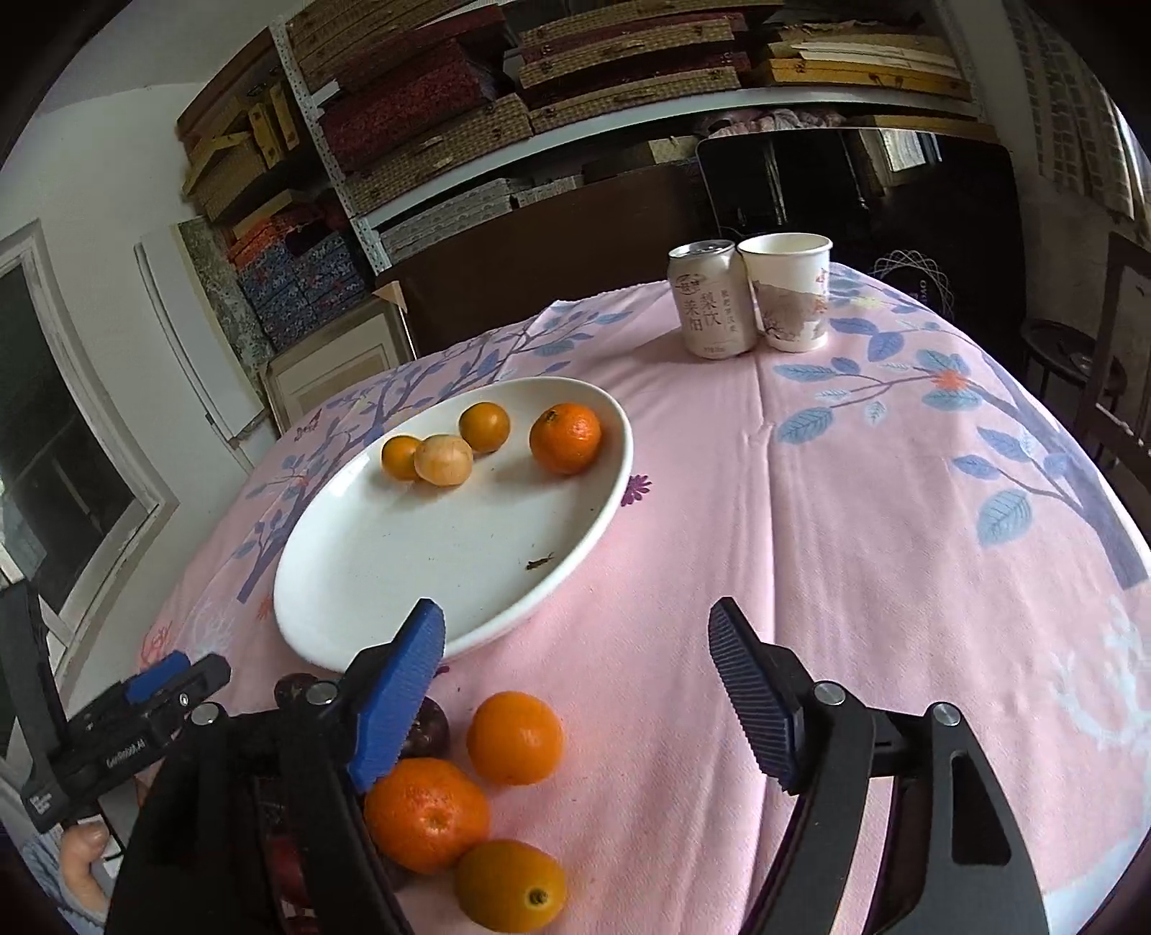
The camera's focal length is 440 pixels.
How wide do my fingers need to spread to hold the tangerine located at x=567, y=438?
about 1.8 in

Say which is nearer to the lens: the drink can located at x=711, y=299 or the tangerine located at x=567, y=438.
the tangerine

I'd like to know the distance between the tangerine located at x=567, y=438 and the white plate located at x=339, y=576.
about 7.3 in

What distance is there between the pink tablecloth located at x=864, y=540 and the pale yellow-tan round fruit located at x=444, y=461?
about 10.0 in

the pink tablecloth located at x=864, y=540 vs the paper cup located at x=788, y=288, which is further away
the paper cup

